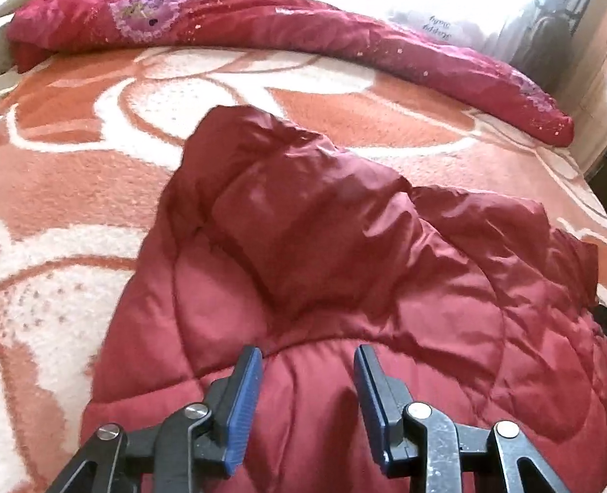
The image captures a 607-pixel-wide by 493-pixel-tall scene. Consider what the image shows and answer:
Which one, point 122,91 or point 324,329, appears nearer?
point 324,329

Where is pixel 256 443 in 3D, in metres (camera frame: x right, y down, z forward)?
(-0.017, 0.068, 0.088)

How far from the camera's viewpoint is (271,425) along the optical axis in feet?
0.308

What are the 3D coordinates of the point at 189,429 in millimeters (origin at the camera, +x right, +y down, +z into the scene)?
(-29, 46, 63)

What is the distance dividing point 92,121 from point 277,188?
0.357 meters

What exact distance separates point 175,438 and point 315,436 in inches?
2.09

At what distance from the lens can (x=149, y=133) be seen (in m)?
0.313

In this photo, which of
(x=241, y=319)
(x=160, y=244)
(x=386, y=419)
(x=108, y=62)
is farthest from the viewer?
(x=108, y=62)

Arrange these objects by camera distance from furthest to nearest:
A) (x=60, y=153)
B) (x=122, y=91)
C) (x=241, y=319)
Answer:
(x=122, y=91), (x=60, y=153), (x=241, y=319)

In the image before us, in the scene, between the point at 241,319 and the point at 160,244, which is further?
the point at 160,244

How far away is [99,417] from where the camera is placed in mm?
84

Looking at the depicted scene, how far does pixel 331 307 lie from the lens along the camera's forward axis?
13.4 centimetres

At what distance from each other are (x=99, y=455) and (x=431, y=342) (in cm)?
13.2

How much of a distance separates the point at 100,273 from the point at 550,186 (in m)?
0.764

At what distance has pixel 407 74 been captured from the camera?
1.944ft

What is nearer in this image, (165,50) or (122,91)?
(122,91)

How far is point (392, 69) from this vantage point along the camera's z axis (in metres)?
0.587

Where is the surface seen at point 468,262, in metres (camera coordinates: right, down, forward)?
(0.095, 0.007, 0.157)

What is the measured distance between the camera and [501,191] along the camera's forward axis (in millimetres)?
396

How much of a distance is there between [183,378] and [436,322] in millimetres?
113

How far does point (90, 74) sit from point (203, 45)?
0.243 m

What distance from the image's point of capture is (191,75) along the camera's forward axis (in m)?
0.423

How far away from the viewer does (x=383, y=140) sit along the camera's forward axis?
0.392m
